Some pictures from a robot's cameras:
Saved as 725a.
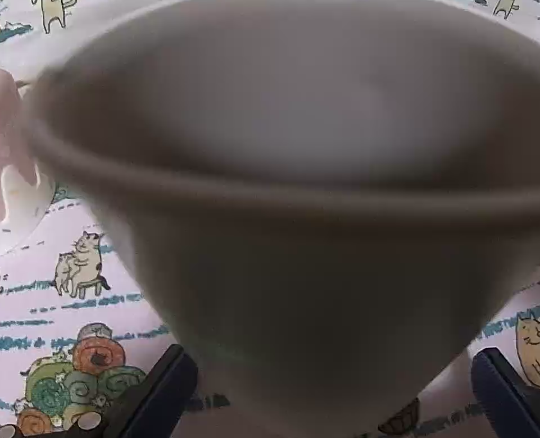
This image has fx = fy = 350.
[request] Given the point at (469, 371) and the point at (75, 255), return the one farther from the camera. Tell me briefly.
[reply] The point at (75, 255) is farther.
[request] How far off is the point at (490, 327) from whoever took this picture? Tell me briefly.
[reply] Somewhere near 115 mm.
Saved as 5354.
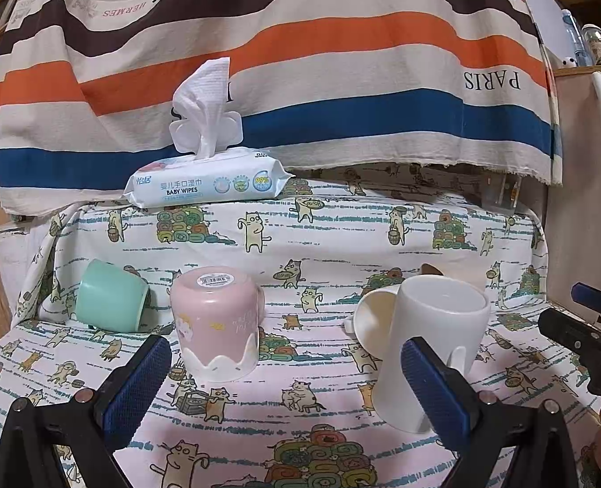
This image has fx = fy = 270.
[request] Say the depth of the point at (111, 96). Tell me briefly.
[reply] Its depth is about 284 mm.
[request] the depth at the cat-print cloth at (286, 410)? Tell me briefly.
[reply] Depth: 197 mm.
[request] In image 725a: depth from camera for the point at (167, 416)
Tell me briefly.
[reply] Its depth is about 86 mm.
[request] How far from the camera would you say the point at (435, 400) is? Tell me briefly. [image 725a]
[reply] Around 99 mm.
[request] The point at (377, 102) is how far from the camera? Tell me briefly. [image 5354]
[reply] It's about 362 mm away.
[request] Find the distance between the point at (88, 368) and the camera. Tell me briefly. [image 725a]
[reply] About 119 mm from the camera.
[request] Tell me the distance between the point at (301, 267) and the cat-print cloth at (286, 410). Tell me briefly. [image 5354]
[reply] Around 199 mm, point to point.
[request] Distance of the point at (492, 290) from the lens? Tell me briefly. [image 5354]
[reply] Approximately 423 mm.
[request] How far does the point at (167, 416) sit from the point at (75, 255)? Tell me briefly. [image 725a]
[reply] Estimated: 109 mm.
